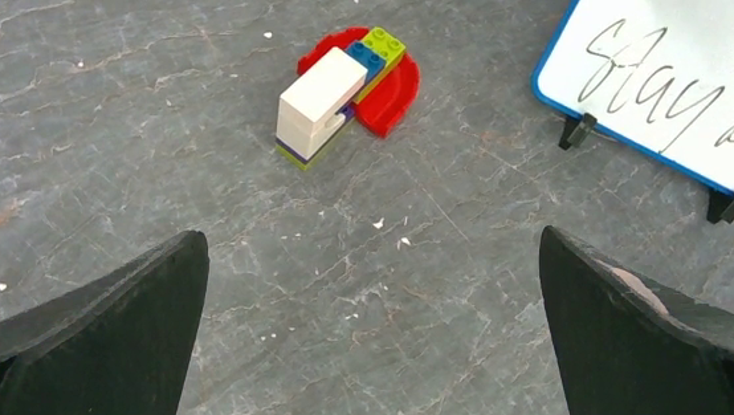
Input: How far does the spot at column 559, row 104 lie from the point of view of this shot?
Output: 20.2 in.
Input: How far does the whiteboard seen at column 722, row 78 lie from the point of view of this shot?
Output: 19.2 in.
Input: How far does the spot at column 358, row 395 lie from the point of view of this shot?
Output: 16.0 in.
